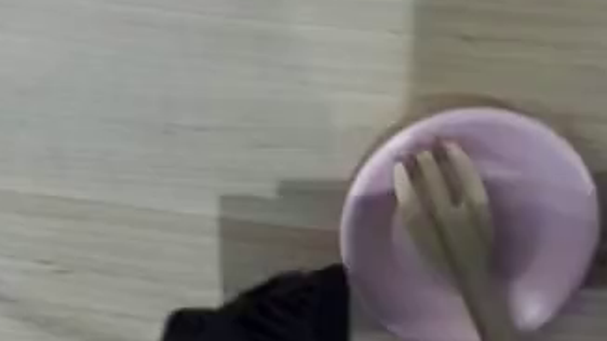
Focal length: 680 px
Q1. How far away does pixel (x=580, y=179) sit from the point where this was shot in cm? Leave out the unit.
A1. 19.8

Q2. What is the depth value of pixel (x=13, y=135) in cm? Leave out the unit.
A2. 21.3

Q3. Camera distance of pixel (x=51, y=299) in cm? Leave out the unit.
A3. 22.9

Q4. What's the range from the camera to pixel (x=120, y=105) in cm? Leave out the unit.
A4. 20.9

